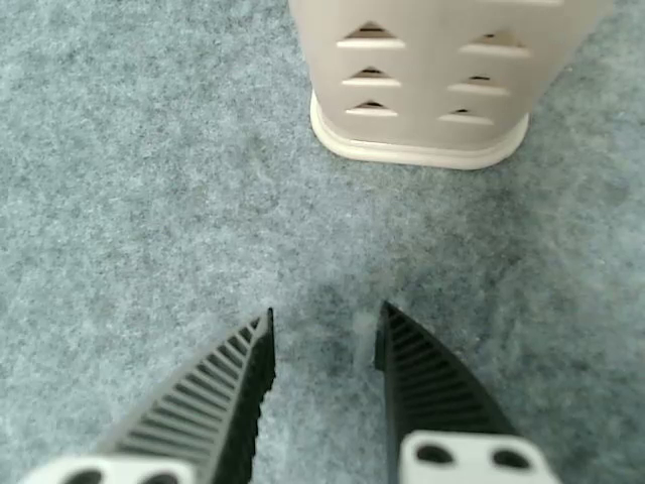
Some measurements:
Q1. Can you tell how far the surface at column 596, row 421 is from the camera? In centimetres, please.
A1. 10.8 cm

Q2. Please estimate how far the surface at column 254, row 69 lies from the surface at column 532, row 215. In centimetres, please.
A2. 8.1 cm

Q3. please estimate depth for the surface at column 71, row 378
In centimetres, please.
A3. 12.0 cm

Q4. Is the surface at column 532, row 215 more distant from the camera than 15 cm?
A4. no

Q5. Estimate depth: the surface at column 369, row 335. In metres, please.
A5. 0.114 m

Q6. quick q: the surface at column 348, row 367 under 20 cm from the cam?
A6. yes

